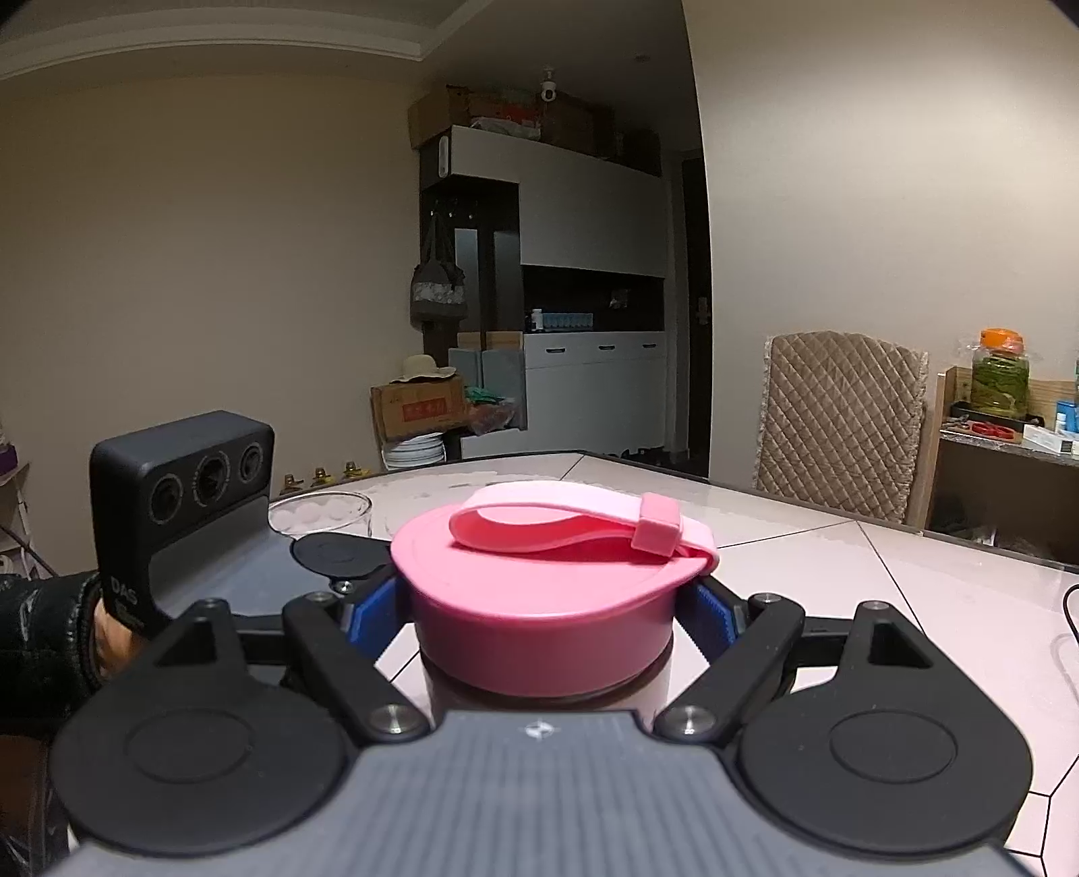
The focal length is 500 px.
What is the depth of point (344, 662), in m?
0.071
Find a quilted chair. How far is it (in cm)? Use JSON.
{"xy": [840, 419], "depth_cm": 102.6}
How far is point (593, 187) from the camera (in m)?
2.582
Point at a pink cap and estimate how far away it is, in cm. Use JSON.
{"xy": [546, 627], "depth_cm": 10.3}
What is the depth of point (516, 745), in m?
0.051
